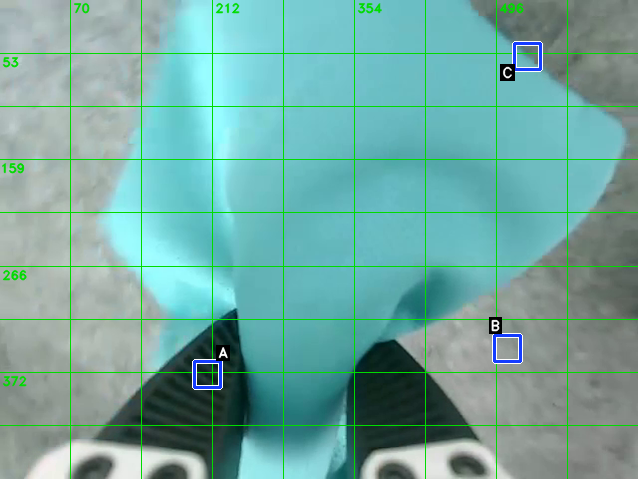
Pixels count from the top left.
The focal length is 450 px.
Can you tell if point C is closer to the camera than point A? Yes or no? No
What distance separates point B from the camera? Roughly 201 mm from the viewpoint.
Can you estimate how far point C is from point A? Around 141 mm.
